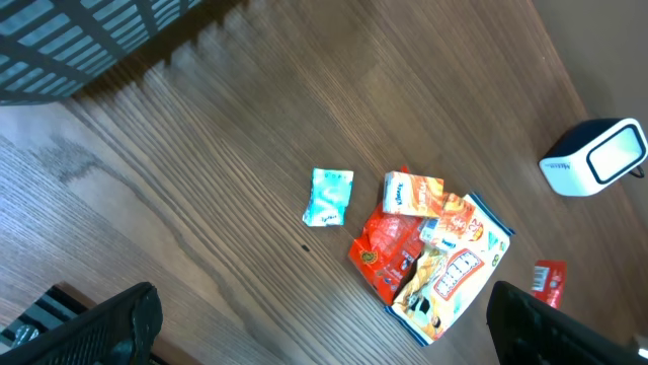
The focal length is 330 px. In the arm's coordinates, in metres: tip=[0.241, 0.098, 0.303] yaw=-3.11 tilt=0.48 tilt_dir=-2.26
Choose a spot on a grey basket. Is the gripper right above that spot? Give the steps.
Grey basket: at (66, 37)
Spot straight below the gripper: (238, 185)
Gap right in the picture ≈ -0.114 m
Gap up in the picture ≈ 0.114 m
Picture right, in the arm's axes = (cos(yaw), sin(yaw)) = (cos(-3.11), sin(-3.11)) = (-1.000, -0.032)
Picture up, in the arm's axes = (-sin(yaw), cos(yaw)) = (0.032, -1.000)
Move = gap right · picture right + gap up · picture up = -0.114 · (-1.000, -0.032) + 0.114 · (0.032, -1.000) = (0.118, -0.110) m
New position = tip + move = (0.241, 0.098) + (0.118, -0.110) = (0.359, -0.012) m
Length of the move = √(0.118² + (-0.110)²) = 0.161 m
Lined up (within 0.02 m)? 0.161 ≥ 0.02, so no
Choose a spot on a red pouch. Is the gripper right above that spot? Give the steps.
Red pouch: at (388, 247)
Spot straight below the gripper: (238, 185)
Gap right in the picture ≈ 0.187 m
Gap up in the picture ≈ -0.083 m
Picture right, in the arm's axes = (cos(yaw), sin(yaw)) = (cos(-3.11), sin(-3.11)) = (-1.000, -0.032)
Picture up, in the arm's axes = (-sin(yaw), cos(yaw)) = (0.032, -1.000)
Move = gap right · picture right + gap up · picture up = 0.187 · (-1.000, -0.032) + (-0.083) · (0.032, -1.000) = (-0.190, 0.077) m
New position = tip + move = (0.241, 0.098) + (-0.190, 0.077) = (0.051, 0.175) m
Length of the move = √((-0.190)² + 0.077²) = 0.205 m
Lined up (within 0.02 m)? 0.205 ≥ 0.02, so no
